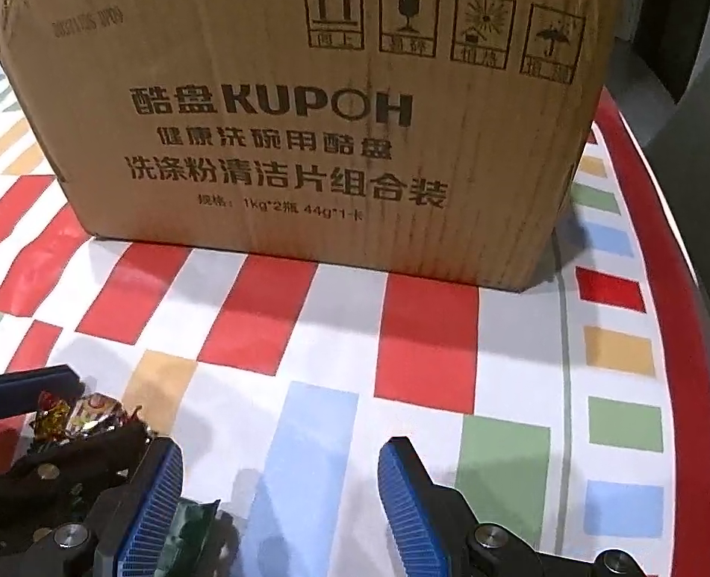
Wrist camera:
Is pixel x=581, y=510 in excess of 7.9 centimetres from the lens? Yes.
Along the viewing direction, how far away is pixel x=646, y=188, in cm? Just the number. 26.8
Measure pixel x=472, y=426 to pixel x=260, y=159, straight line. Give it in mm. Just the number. 130
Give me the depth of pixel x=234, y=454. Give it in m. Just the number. 0.160
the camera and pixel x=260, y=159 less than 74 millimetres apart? No.
